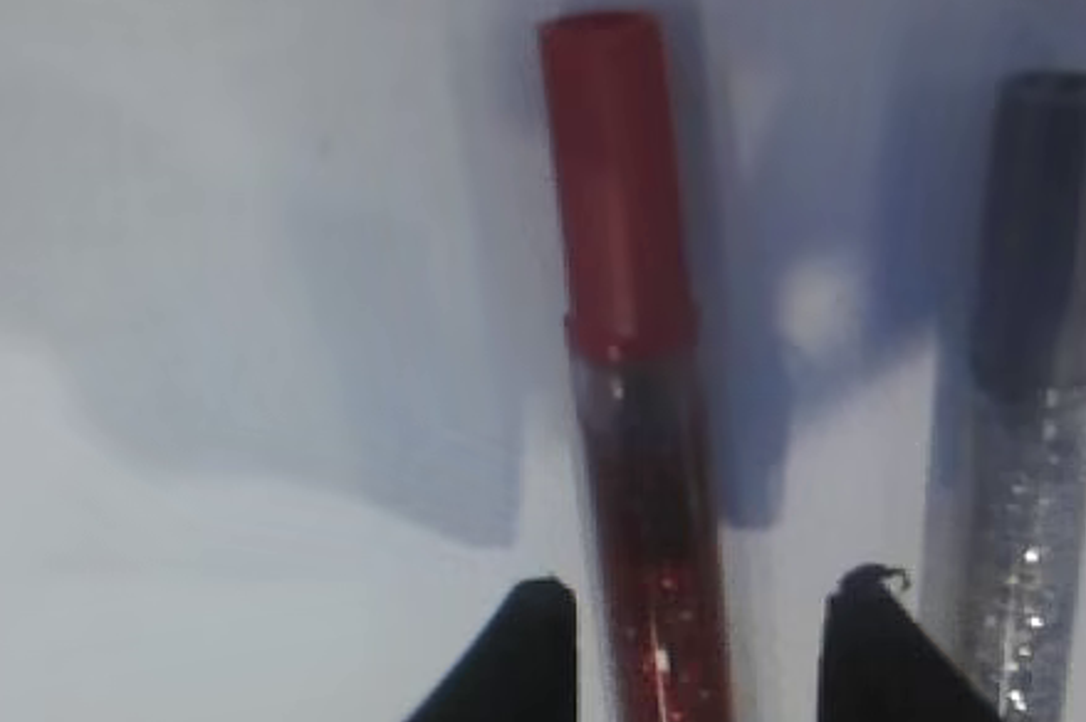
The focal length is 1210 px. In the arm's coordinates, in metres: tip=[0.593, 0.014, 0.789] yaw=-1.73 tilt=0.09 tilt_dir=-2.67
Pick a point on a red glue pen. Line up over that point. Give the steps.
Red glue pen: at (634, 488)
Going straight down, the gripper lands at: (694, 581)
Gap right in the picture ≈ -0.006 m
Gap up in the picture ≈ 0.011 m
Picture right, in the arm's axes = (cos(yaw), sin(yaw)) = (cos(-1.73), sin(-1.73)) = (-0.159, -0.987)
Picture up, in the arm's axes = (-sin(yaw), cos(yaw)) = (0.987, -0.159)
Move = gap right · picture right + gap up · picture up = -0.006 · (-0.159, -0.987) + 0.011 · (0.987, -0.159) = (0.012, 0.004) m
Goal = tip + move = (0.593, 0.014) + (0.012, 0.004) = (0.605, 0.018) m
Length of the move = √(0.012² + 0.004²) = 0.013 m
Lined up before the move (within 0.02 m)? 0.013 < 0.02, so yes
